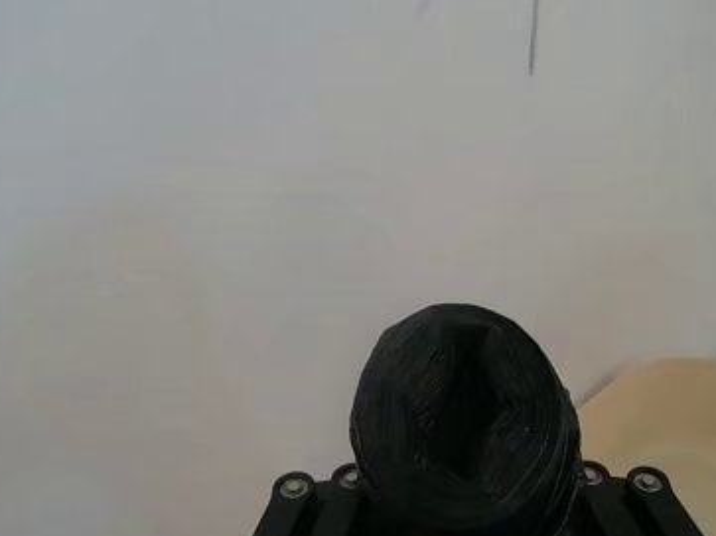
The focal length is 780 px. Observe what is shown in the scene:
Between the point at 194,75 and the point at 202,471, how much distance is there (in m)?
0.16

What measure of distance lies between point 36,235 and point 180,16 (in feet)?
0.26

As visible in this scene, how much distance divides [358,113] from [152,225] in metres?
0.09

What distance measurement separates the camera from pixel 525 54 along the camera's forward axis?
14.23 inches

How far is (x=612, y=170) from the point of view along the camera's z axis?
447mm

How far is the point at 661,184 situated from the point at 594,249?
7.5cm

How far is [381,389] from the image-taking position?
0.481 feet

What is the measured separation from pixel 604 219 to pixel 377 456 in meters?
0.36

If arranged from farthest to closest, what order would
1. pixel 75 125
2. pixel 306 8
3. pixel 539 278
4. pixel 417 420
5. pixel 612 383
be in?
pixel 612 383 → pixel 539 278 → pixel 306 8 → pixel 75 125 → pixel 417 420

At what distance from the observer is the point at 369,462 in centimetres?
14.1

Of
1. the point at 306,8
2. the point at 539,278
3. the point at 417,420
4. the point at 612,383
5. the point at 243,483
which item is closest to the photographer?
the point at 417,420

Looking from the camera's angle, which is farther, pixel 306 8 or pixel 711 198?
pixel 711 198

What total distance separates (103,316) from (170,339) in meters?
0.03

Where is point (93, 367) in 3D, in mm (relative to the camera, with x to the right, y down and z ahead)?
(-88, 34, 271)

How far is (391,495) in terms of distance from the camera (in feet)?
0.45

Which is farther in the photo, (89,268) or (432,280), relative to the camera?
(432,280)

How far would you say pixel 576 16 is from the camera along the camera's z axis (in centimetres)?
37.8

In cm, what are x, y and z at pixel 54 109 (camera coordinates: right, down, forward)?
(-8.6, -4.5, 23.6)

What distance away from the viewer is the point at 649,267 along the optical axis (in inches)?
20.69

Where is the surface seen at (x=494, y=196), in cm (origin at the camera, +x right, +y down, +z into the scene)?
(6.7, -3.5, 38.2)

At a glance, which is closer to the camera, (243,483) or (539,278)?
(243,483)

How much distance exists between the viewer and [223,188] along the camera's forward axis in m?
0.28

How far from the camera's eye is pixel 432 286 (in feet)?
1.23
